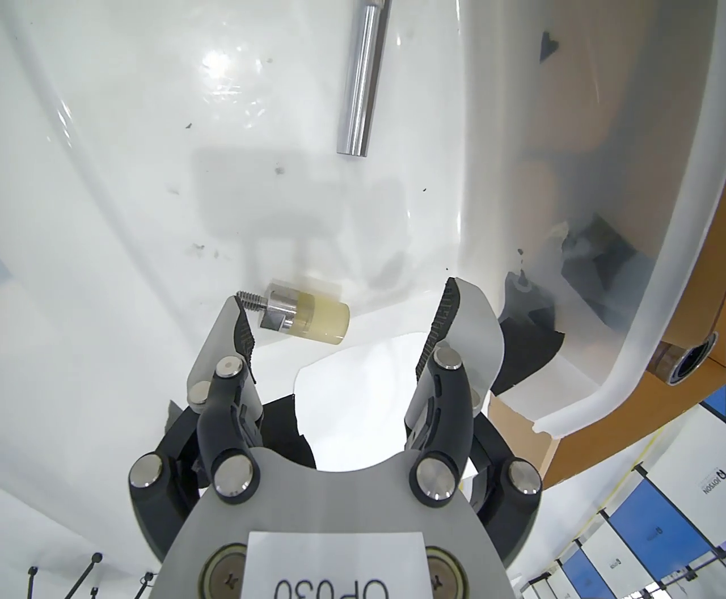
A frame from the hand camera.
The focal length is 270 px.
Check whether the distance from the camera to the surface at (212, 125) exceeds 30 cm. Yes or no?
No.

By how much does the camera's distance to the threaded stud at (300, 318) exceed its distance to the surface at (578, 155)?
5.2 cm.

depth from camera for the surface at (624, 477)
265.4 cm.

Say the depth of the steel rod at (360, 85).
11.0 cm.

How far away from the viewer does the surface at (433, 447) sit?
6.2 cm.

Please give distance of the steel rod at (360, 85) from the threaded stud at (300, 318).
10.8 cm.

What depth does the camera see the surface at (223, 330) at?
10.4 cm.

